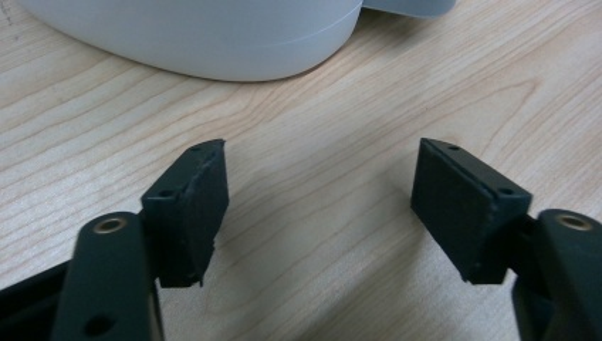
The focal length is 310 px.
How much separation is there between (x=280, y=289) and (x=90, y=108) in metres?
0.102

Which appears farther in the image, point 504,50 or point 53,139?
point 504,50

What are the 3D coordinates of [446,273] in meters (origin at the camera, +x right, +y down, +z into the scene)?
(0.046, 0.032, 0.095)

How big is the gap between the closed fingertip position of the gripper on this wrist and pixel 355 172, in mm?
11

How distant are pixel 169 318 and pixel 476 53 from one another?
0.158m

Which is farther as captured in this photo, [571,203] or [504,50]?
[504,50]

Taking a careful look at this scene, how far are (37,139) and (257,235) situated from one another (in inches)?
3.61

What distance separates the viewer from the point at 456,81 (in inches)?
5.08

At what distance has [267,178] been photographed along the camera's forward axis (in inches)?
4.29

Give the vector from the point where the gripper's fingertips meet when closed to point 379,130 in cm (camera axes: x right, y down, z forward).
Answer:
(2.0, -2.2, 0.6)

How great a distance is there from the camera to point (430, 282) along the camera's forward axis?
0.309 ft

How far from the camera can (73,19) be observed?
0.383ft

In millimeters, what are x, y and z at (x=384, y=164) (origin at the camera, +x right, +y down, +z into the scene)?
(31, -2, 112)

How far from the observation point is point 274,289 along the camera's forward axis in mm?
93

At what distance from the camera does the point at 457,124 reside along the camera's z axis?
12.0 centimetres

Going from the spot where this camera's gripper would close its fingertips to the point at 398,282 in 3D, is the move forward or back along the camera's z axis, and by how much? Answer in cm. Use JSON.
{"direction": "back", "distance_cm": 1.8}

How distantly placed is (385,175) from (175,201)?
0.239 feet

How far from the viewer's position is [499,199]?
0.208 feet

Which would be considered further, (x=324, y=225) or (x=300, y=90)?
(x=300, y=90)

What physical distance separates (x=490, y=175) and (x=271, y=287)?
0.067 meters

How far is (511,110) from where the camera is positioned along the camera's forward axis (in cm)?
12.3

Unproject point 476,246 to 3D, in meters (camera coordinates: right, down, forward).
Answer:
(0.040, 0.017, 0.069)

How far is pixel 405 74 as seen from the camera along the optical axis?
0.131 metres

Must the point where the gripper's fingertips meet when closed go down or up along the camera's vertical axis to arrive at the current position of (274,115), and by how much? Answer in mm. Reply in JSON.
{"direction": "up", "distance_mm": 28}

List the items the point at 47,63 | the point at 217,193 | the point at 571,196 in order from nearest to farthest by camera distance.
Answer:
the point at 217,193, the point at 571,196, the point at 47,63

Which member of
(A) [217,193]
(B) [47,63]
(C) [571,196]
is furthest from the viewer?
(B) [47,63]

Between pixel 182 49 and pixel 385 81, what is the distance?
81 millimetres
